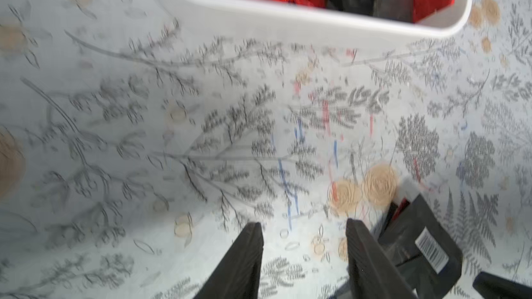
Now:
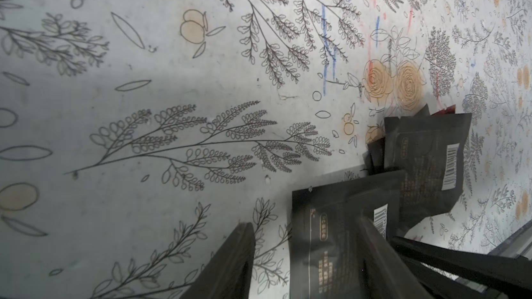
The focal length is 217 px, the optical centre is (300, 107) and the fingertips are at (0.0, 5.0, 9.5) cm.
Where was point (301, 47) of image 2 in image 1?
[265, 201]
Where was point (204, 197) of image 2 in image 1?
out of view
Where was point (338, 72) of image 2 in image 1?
[302, 206]
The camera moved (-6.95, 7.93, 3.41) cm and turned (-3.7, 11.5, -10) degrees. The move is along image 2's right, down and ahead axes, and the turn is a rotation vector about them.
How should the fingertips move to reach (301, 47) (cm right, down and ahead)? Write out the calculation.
Match in image 1: (265, 201)
Lens distortion: small
With the camera's turn undone = (265, 201) rotated by (3.7, -11.5, 10) degrees = (204, 178)
Disparity in y = 178 - 47 = 131 px
Pixels from centre = 178 - 107 = 71 px
Depth = (focal length * move down - pixels from centre * move ahead) / disparity = (217 * 7.93 - 71 * 3.41) / 131 = (1720.81 - 242.11) / 131 = 1478.7 / 131 = 11.3 cm
Right of the camera ~ 0.0 cm
Down from the camera ~ -2.9 cm
Offset = (right, down, depth) - fingertips = (0.0, -2.9, 11.3) - (0.0, 5.0, 9.5) = (0.0, -7.9, 1.8) cm
Would closing now pinch that exact spot? no
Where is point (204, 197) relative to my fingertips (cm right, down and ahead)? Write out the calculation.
Match in image 1: out of view, so can't triangulate
Depth ~ 9.5 cm
Right of the camera ~ -4.2 cm
Down from the camera ~ 3.7 cm
Offset = (right, down, depth) - fingertips = (-4.2, 3.7, 9.5) - (0.0, 5.0, 9.5) = (-4.2, -1.3, 0.0) cm
Would closing now pinch that exact spot? maybe
